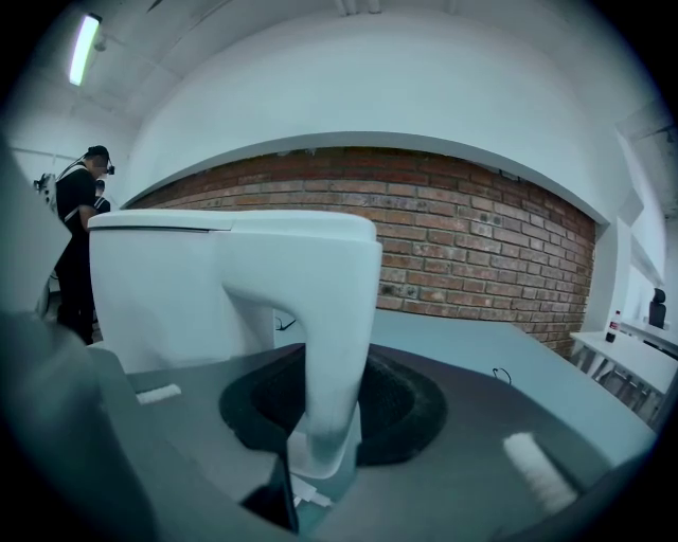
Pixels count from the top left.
i need the depth for the handle
(in cm)
If it isn't there, say None.
6.8 cm.

What depth does the camera see point (x=317, y=299) at (cm)?
6.6 cm.

Which one is farther, camera-wise: point (x=390, y=360) or point (x=420, y=172)?
Point (x=420, y=172).

